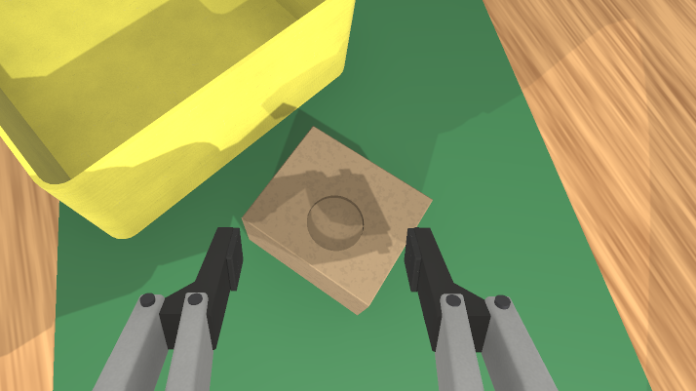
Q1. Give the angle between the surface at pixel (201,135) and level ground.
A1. 90 deg

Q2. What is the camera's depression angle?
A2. 70 deg

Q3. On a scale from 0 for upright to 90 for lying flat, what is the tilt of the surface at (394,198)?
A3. 90 deg

